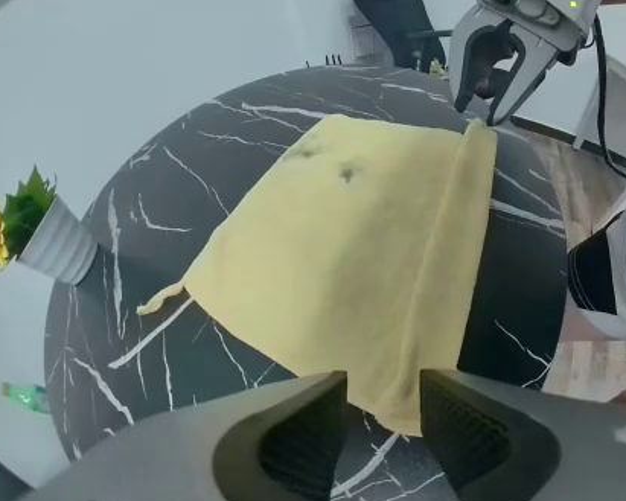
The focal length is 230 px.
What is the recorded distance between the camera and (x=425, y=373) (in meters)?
0.082

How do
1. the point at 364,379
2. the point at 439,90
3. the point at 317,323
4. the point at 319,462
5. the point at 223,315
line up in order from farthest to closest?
1. the point at 439,90
2. the point at 223,315
3. the point at 317,323
4. the point at 364,379
5. the point at 319,462

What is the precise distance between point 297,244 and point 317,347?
2.85 inches

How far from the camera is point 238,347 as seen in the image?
0.511 feet

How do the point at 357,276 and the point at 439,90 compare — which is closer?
the point at 357,276

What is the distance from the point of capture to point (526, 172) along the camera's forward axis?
158 millimetres

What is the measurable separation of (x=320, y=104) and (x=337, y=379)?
1.233ft

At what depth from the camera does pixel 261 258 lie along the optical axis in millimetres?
189

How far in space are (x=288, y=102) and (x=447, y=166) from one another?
31.5 cm

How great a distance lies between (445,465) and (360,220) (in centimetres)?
14.4

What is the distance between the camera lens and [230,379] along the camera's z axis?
0.476 feet

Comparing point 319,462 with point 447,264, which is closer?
point 319,462

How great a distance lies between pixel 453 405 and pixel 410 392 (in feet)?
0.184

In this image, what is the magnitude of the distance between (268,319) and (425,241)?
11.8 cm

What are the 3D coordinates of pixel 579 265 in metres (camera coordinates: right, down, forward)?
(0.317, 0.015, 0.159)

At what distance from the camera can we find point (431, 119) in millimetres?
241

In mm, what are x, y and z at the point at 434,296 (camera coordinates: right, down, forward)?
(69, 27, 117)

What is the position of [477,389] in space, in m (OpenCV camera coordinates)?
(0.050, 0.045, 0.053)

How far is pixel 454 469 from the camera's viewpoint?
54 millimetres

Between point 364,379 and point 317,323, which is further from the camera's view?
point 317,323

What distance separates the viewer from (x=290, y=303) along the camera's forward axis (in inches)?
6.28

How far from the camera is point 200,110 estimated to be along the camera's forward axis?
51.5 centimetres

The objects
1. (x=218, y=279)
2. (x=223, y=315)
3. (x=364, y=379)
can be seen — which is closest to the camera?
(x=364, y=379)
